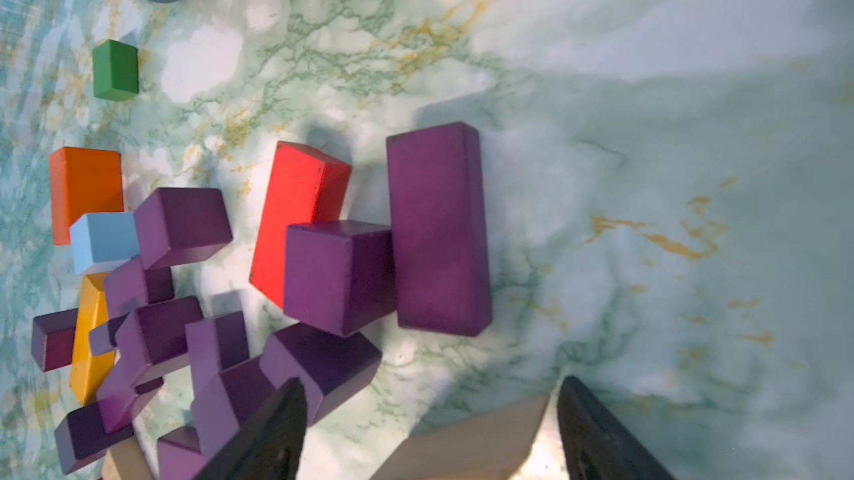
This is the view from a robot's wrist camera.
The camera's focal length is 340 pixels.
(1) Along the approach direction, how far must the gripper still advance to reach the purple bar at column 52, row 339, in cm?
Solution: 11
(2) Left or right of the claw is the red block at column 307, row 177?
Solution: left
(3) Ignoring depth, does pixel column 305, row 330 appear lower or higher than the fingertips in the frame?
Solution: higher
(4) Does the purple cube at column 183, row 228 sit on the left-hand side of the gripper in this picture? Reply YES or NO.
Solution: YES
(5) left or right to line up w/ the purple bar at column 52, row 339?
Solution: left
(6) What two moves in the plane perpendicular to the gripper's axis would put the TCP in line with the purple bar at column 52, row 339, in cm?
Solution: 27 left / 10 down
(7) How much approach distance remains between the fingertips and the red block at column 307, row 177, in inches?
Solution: 2
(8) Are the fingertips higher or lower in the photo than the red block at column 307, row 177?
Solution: lower
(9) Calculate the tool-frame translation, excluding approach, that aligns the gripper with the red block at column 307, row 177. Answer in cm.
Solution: 4 left / 4 up
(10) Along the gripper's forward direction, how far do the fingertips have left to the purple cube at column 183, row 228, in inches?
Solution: 3
